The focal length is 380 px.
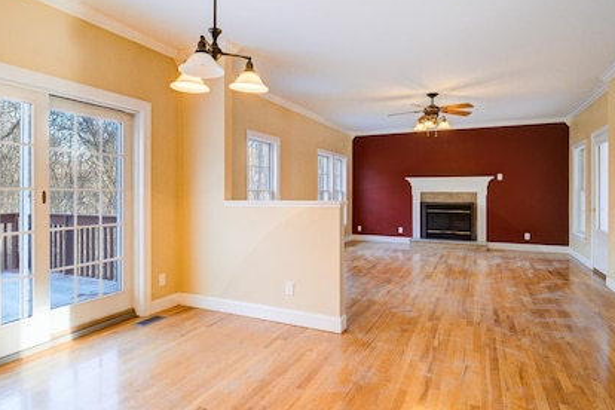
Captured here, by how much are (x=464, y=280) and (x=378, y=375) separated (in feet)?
10.9

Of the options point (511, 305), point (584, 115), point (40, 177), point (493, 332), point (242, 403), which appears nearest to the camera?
point (242, 403)

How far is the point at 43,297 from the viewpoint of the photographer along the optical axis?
2.87m

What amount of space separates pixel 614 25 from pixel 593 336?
2.76 metres

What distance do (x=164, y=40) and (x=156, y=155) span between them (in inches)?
44.5

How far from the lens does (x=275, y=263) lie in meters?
3.63

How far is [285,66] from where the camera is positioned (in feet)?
14.8

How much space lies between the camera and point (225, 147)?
380cm

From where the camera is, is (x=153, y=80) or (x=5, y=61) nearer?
(x=5, y=61)

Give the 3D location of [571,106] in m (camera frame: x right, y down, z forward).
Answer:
(4.55, -1.72, 6.63)

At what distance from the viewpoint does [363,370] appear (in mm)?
2688

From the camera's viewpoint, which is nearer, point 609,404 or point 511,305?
point 609,404

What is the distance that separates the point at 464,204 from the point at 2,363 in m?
8.14

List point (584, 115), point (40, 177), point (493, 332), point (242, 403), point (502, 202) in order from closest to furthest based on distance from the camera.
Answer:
point (242, 403) → point (40, 177) → point (493, 332) → point (584, 115) → point (502, 202)

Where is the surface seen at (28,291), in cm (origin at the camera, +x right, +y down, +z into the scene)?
(-212, 65, 280)

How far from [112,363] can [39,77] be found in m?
2.16

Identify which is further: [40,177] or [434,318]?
[434,318]

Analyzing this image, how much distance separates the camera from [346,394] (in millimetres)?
2370

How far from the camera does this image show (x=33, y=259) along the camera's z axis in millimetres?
2793

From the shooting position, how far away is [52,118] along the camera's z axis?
115 inches

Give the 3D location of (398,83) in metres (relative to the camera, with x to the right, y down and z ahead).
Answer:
(1.27, -1.70, 5.24)

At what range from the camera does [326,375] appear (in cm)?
261

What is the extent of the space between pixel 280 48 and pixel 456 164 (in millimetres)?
5867
